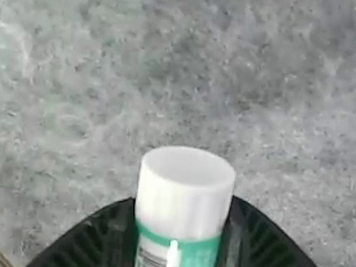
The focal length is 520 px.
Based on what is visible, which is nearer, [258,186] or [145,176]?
[145,176]

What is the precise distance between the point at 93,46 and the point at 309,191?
74 millimetres

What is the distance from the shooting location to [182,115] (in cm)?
14.9

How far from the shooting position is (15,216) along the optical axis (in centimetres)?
16.8

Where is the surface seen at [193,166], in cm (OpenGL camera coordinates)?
(0.3, -0.8, -12.0)

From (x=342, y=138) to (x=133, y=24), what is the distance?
6.6cm

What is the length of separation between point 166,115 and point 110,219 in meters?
0.039

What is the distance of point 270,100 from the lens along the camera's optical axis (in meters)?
0.143

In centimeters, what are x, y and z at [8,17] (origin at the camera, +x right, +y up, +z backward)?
(-4.6, 3.2, -14.7)

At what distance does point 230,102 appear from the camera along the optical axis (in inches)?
5.72

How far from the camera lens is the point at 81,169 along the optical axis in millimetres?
159

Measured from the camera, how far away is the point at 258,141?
5.82 inches

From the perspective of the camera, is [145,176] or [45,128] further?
[45,128]

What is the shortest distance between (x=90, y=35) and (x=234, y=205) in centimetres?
6.1

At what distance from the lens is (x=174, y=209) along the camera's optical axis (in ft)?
0.374

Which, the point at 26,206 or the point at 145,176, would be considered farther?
the point at 26,206

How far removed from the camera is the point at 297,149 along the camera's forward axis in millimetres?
147

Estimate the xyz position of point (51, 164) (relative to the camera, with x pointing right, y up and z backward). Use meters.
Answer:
(-0.038, -0.009, -0.160)

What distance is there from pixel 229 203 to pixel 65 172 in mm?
61

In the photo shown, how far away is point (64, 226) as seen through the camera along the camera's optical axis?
0.166 m

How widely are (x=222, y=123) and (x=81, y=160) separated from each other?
0.044 metres
